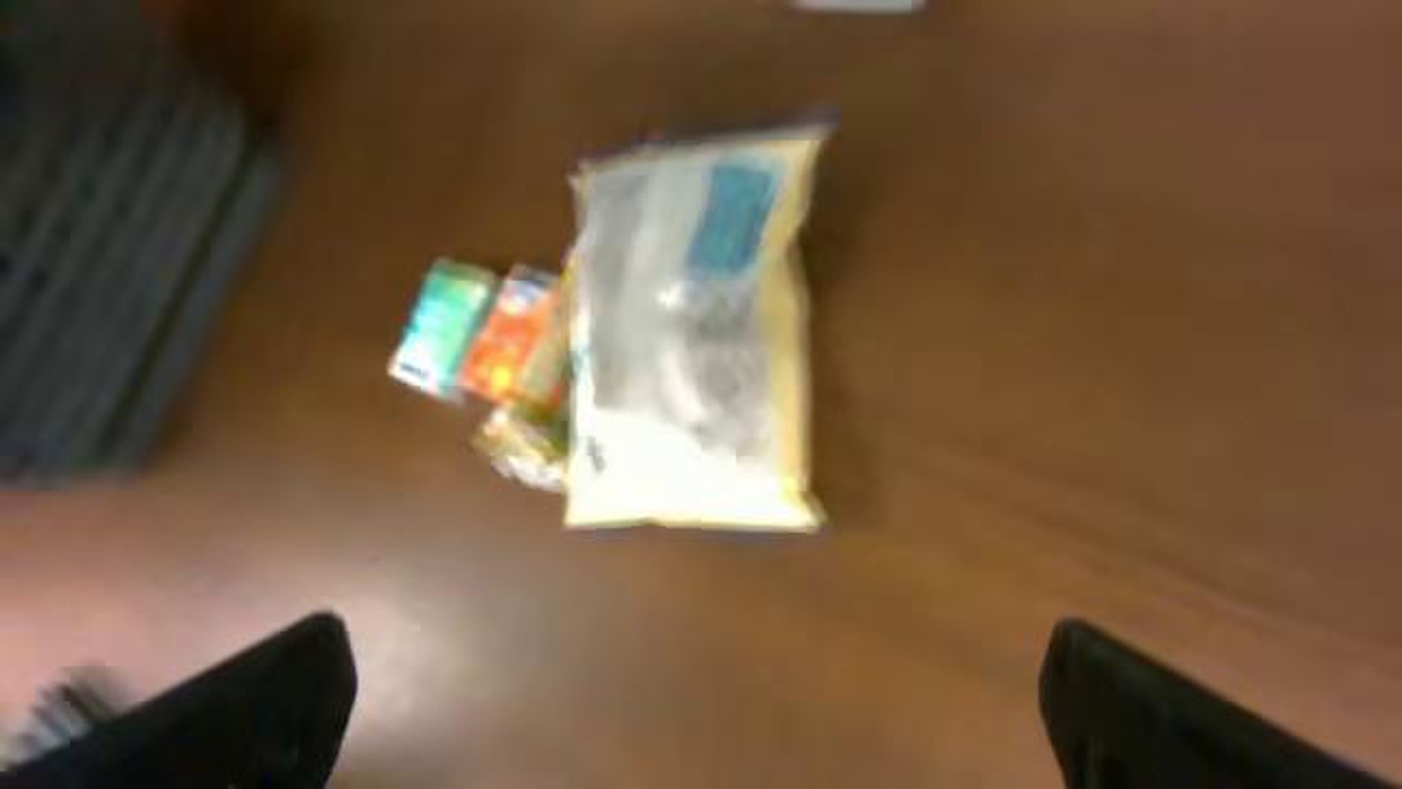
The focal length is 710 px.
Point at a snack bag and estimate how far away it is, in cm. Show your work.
Pixel: (688, 329)
Edges: (693, 524), (699, 143)
Span in the image = √((699 - 693)² + (524 - 143)²) = 381 px
Real span ≈ 19.2 cm
Depth = focal length × real span / span in the image = 710 × 19.2 / 381 = 35.8 cm
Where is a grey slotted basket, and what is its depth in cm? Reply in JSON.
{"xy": [139, 174], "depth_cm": 53.6}
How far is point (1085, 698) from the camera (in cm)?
8.4
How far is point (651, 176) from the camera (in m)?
0.36
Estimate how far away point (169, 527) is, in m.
0.55
